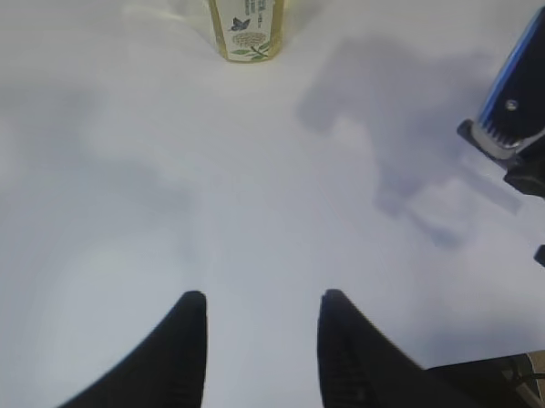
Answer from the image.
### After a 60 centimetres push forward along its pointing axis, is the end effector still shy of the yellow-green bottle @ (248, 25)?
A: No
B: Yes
A

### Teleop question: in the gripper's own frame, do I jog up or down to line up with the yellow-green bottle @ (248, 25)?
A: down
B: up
B

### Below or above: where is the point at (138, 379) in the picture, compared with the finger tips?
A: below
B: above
A

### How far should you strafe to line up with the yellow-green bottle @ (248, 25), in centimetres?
0.8 centimetres to the left.

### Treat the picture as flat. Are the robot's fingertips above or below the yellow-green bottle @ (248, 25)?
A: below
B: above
A

